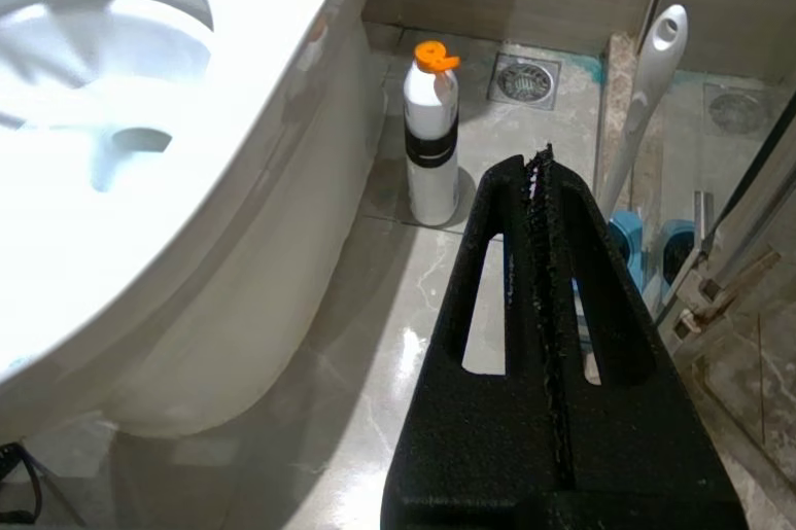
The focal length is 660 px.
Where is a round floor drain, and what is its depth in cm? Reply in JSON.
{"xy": [523, 80], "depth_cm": 94.1}
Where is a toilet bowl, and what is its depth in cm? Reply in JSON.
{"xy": [93, 99], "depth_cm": 58.5}
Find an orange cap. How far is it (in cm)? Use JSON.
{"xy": [436, 63], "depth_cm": 60.6}
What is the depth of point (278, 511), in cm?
64.9
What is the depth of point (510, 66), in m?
0.95
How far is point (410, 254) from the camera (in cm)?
79.2
